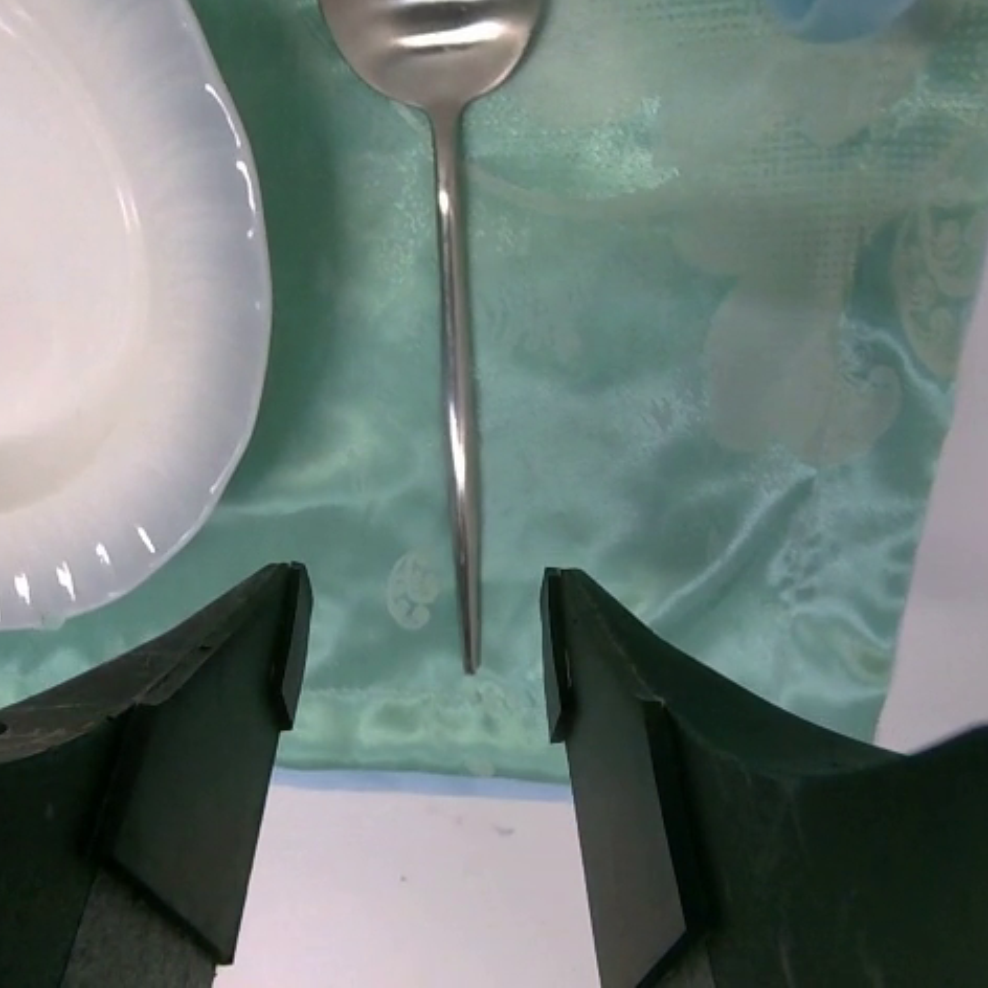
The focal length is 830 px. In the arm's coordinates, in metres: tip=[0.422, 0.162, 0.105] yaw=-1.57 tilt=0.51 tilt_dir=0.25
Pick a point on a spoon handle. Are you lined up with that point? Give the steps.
Spoon handle: at (461, 392)
Going straight down, the gripper lands at: (477, 437)
Error right in the picture ≈ -0.005 m
Error up in the picture ≈ 0.013 m
Picture right, in the arm's axes = (cos(yaw), sin(yaw)) = (cos(-1.57), sin(-1.57)) = (0.001, -1.000)
Picture up, in the arm's axes = (-sin(yaw), cos(yaw)) = (1.000, 0.001)
Move = error right × picture right + error up × picture up = -0.005 × (0.001, -1.000) + 0.013 × (1.000, 0.001) = (0.013, 0.005) m
Target = tip + move = (0.422, 0.162) + (0.013, 0.005) = (0.435, 0.167) m
Length of the move = √(0.013² + 0.005²) = 0.014 m
Lined up (within 0.02 m)? 0.014 < 0.02, so yes
